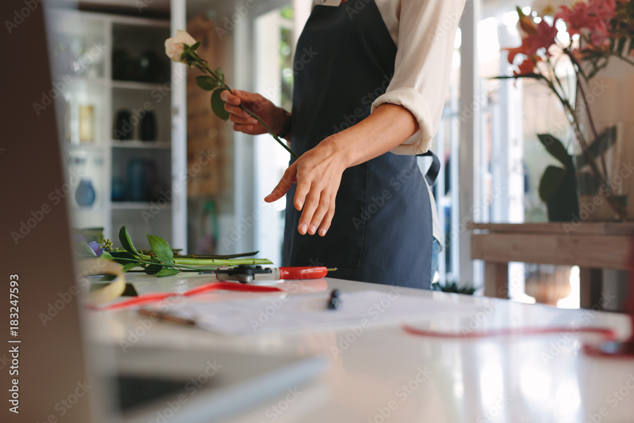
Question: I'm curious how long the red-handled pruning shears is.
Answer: 0.7 ft

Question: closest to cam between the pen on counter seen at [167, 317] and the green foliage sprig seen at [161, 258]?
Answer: The pen on counter

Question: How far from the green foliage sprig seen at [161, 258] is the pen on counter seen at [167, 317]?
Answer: 1.4 ft

